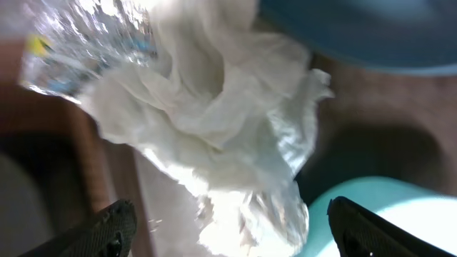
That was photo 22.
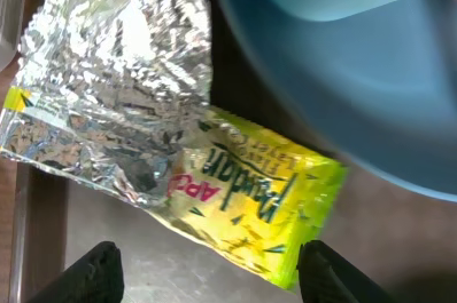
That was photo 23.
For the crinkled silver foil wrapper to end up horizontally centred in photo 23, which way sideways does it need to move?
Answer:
Right
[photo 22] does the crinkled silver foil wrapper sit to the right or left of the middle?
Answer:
Left
